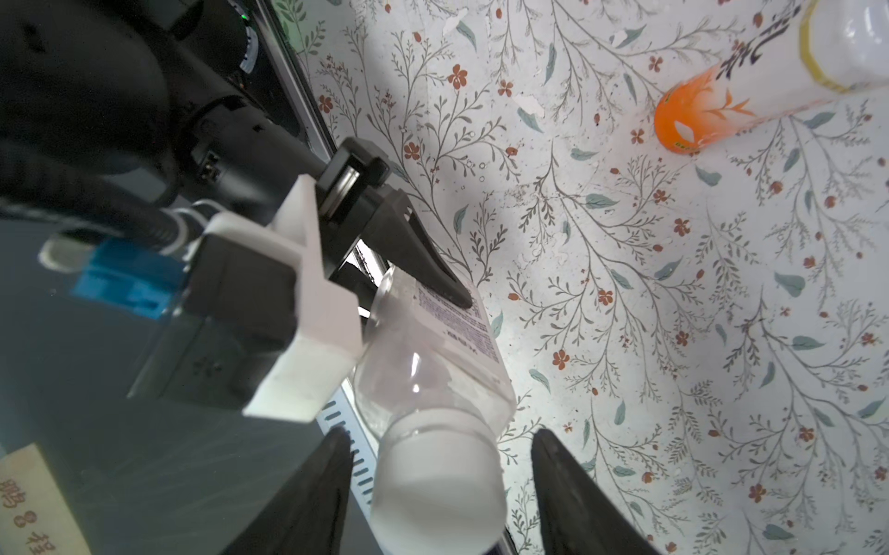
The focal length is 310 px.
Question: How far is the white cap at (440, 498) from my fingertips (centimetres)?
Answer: 1.3 cm

